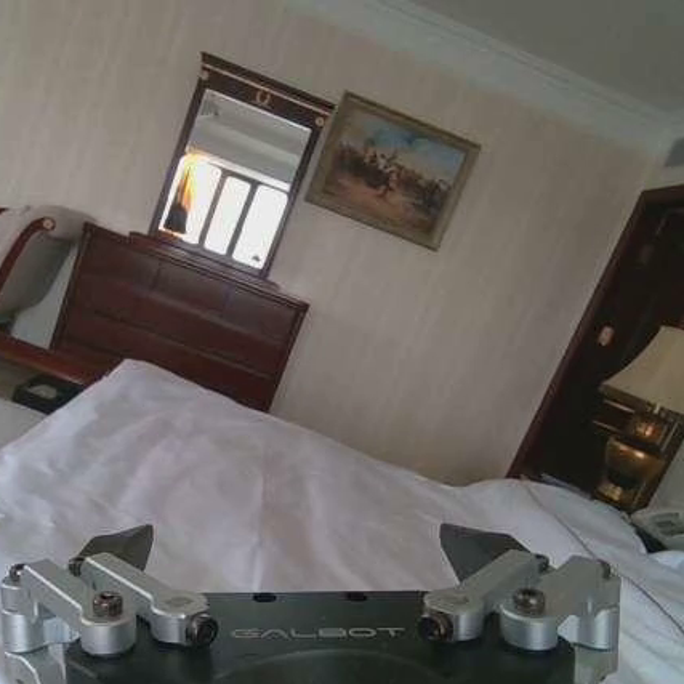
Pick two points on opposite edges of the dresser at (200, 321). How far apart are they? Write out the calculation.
True size ≈ 115.3 cm
Edges: (68, 284), (290, 347)
Size in the image = √((290 - 68)² + (347 - 284)²) = 231 px
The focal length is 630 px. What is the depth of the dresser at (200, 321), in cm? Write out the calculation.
Depth = focal length × true size / size in the image = 630 × 115.3 / 231 = 314.5 cm
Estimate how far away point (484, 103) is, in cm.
345.1
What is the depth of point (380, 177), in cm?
350.6
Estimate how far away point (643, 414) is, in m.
2.529
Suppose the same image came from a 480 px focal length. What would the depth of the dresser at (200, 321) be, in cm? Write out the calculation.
Depth = focal length × true size / size in the image = 480 × 115.3 / 231 = 239.6 cm
